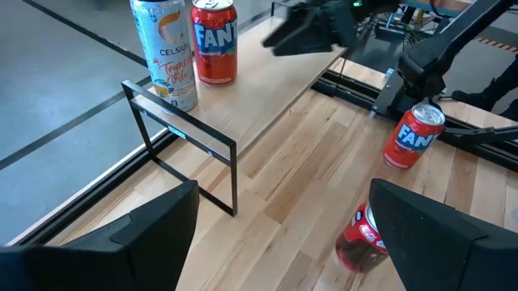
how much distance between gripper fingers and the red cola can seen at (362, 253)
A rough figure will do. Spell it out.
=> Twenty-nine centimetres.
